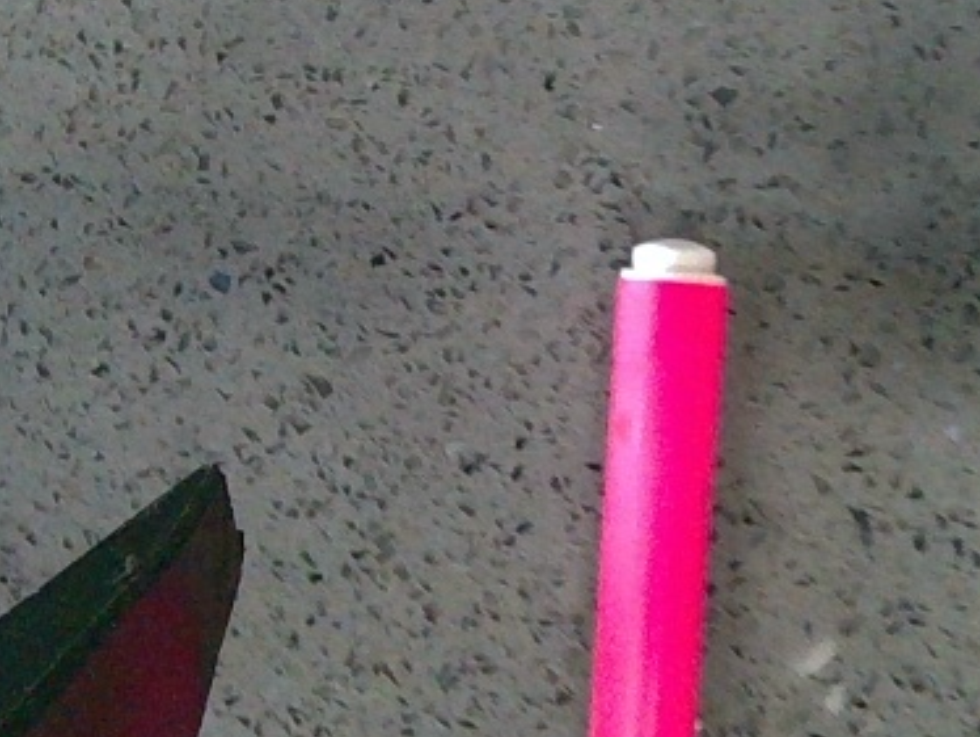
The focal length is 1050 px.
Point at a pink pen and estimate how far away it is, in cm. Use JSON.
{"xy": [672, 295], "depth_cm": 14.5}
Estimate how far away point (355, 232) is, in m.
0.166
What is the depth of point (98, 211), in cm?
17.4
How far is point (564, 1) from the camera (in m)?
0.161
